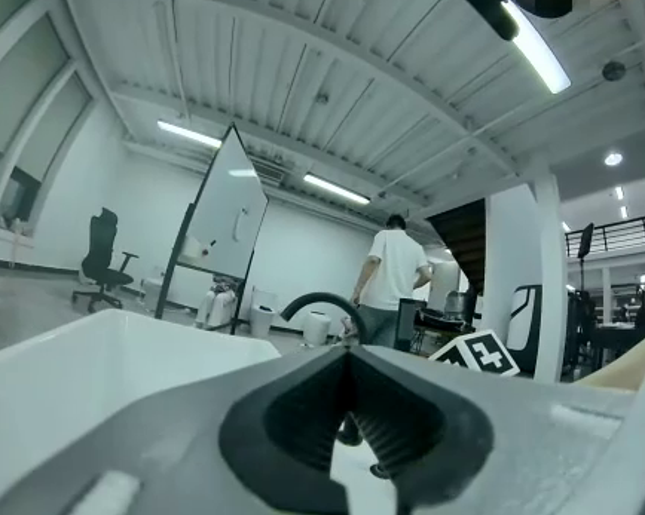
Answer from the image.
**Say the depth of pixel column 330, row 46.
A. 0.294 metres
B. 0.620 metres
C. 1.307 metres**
C.

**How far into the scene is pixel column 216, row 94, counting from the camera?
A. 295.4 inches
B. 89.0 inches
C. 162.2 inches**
B.

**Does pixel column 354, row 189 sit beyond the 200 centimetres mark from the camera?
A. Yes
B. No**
A.

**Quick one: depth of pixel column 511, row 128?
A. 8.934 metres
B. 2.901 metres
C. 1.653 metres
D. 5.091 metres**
C.

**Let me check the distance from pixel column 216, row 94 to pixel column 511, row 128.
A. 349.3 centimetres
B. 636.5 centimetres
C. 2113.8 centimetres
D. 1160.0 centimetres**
A.

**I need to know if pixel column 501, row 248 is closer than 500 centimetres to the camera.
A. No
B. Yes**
B.

